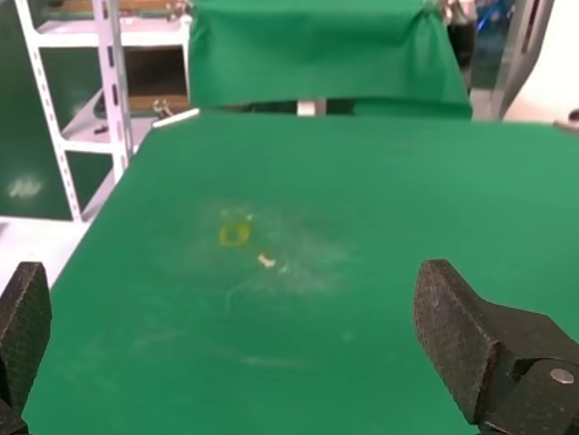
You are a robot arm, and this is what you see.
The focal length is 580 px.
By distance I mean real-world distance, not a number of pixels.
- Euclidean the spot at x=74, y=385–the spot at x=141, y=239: 8 in.
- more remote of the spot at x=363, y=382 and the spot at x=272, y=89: The spot at x=272, y=89.
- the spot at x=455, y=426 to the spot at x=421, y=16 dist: 44 in.
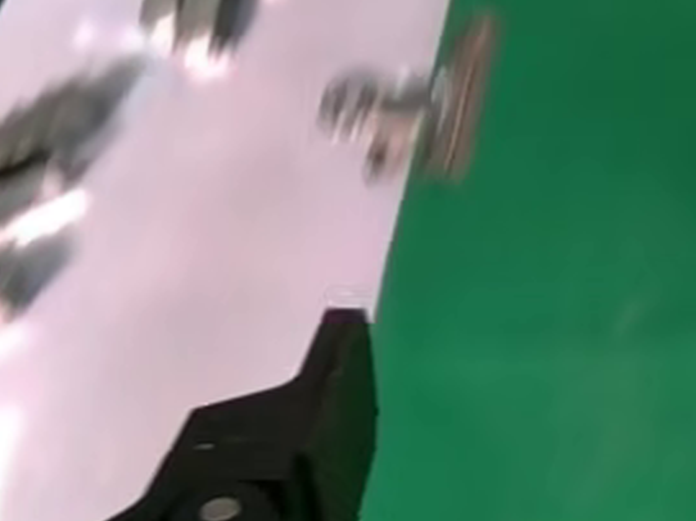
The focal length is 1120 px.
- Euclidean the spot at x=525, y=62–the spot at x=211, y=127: 13 in.
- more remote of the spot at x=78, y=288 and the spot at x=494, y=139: The spot at x=78, y=288.
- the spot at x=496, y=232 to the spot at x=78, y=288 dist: 14 in.
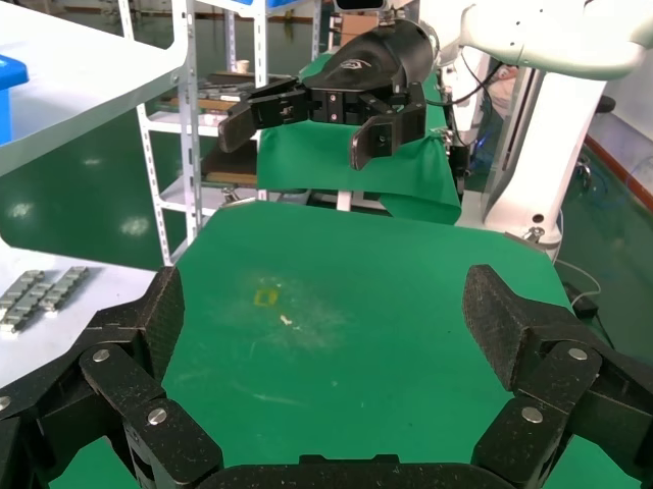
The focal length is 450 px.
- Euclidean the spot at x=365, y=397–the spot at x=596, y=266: 97 in.
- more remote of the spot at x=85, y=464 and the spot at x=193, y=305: The spot at x=193, y=305.
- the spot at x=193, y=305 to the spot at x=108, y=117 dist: 11 in.
